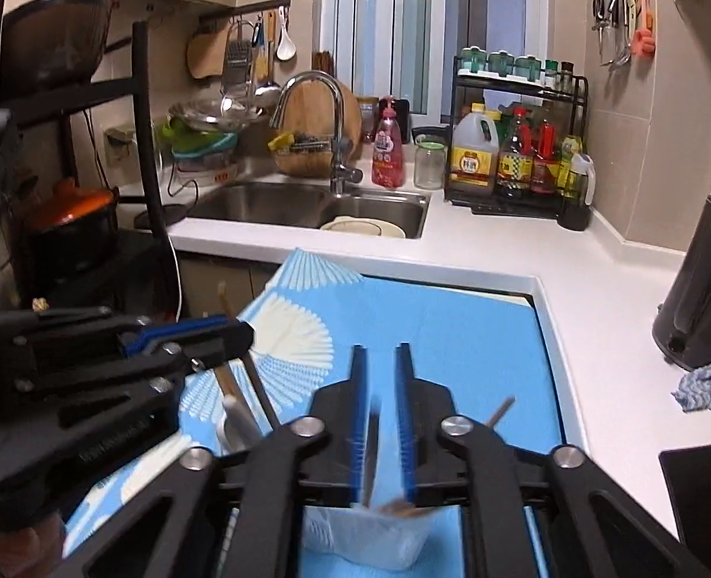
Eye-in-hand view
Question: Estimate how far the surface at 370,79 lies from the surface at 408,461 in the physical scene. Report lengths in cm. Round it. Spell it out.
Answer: one hundred twenty-nine centimetres

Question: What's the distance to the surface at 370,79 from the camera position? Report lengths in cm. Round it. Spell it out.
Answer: one hundred eleven centimetres

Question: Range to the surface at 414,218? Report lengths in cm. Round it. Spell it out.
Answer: one hundred centimetres

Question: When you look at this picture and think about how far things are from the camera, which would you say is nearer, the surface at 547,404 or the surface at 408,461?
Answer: the surface at 408,461

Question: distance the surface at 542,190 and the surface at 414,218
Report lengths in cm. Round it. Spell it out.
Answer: thirty-nine centimetres

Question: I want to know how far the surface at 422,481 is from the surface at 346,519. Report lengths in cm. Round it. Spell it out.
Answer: twenty centimetres

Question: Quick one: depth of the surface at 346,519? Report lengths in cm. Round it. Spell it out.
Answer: twenty-two centimetres

